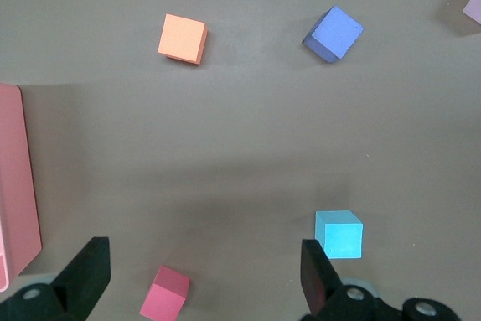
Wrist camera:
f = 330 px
how wide the orange cube is?
a. 6.4cm
b. 3.4cm
c. 11.8cm

a

What's the depth to the resting block at (337, 31)?
a. 48.8cm
b. 24.9cm

a

Is the resting block at (337, 31) more than 4.2cm in width?
a. Yes
b. No

a

